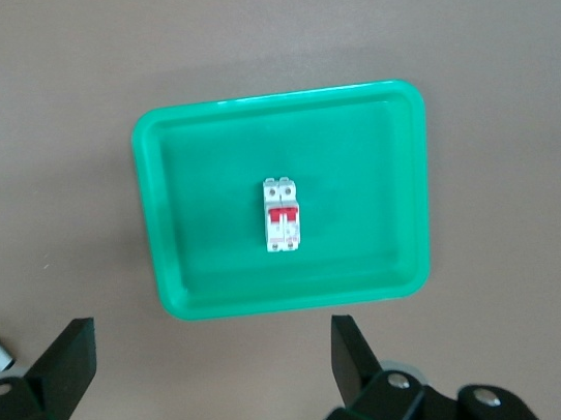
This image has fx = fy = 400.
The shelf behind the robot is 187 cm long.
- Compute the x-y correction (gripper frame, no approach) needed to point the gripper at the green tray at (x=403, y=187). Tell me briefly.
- 212 millimetres right and 10 millimetres up, roughly.
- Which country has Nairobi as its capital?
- Kenya
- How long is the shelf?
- 187 cm
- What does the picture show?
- A small white device with a red switch, like a circuit breaker, sits in a green tray on a plain greyish surface, with black gripper parts at the bottom edge.
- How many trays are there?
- There is one tray.
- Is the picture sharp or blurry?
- Fairly sharp, evenly lit
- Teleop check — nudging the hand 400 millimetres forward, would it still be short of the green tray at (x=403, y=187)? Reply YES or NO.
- NO
